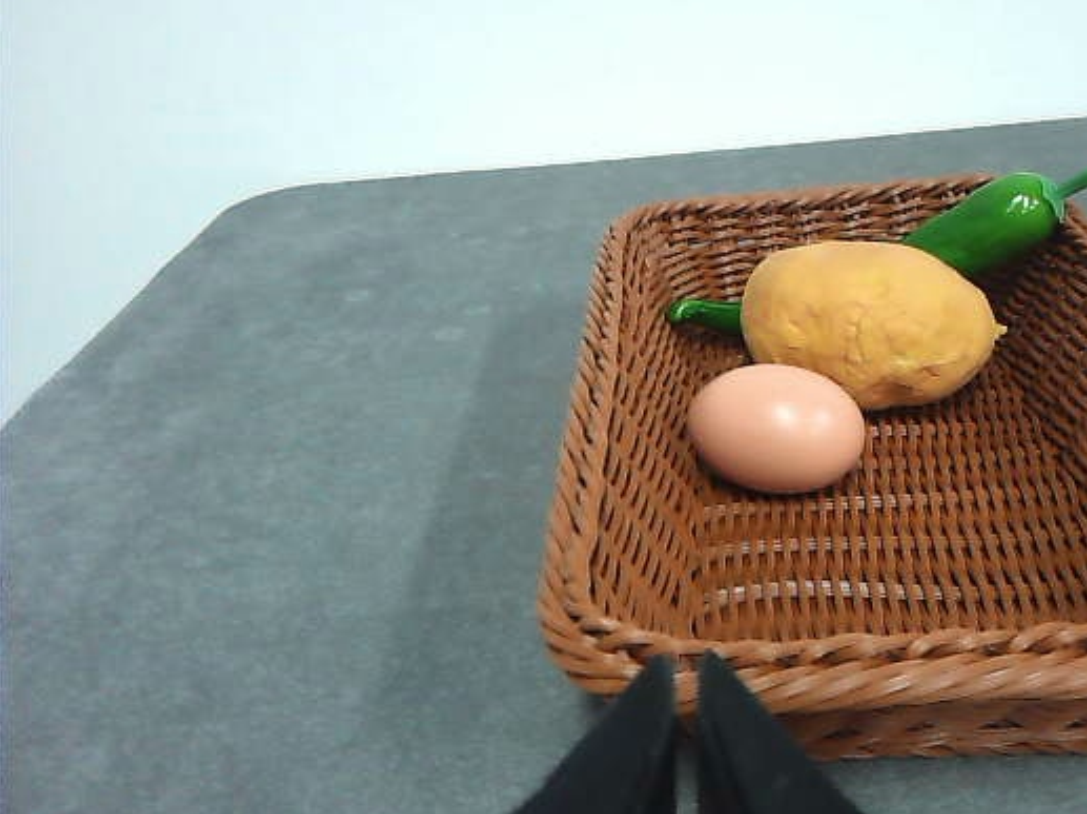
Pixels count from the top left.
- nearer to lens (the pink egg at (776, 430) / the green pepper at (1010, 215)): the pink egg
